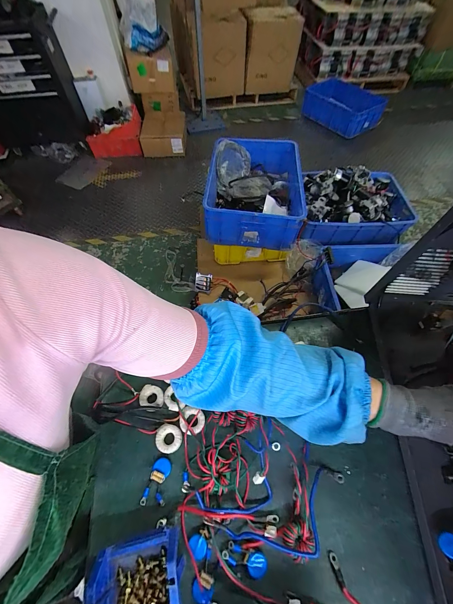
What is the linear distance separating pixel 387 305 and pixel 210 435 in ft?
1.431

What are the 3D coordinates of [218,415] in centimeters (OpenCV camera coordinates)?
(-1.4, 18.6, 42.1)

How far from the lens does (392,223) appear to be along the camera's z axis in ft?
4.447

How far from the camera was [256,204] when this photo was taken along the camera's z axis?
130.0 centimetres

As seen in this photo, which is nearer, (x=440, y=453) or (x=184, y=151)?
(x=440, y=453)

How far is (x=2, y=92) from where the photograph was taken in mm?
1577

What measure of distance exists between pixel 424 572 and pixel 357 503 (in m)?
0.101

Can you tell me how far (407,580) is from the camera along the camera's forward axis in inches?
13.53

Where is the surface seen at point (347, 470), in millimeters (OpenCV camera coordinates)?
(189, 263, 401)

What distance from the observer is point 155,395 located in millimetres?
446

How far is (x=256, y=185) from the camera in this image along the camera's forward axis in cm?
134.0

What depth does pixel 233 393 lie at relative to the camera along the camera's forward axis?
0.272m

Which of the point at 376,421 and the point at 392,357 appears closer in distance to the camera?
the point at 376,421

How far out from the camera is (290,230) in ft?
3.595

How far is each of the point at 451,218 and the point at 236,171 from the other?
4.138 feet

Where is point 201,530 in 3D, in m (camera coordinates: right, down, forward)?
(-0.036, 0.323, 0.364)

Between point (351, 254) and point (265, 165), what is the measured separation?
2.343 ft

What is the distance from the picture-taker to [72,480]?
0.765 ft

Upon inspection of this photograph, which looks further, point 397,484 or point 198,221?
point 198,221

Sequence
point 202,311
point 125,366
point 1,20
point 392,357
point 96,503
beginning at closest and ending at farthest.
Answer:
point 125,366 < point 202,311 < point 96,503 < point 392,357 < point 1,20

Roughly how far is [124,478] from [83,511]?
0.197 ft

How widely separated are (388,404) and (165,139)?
2314mm

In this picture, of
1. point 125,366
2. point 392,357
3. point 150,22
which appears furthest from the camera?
point 150,22
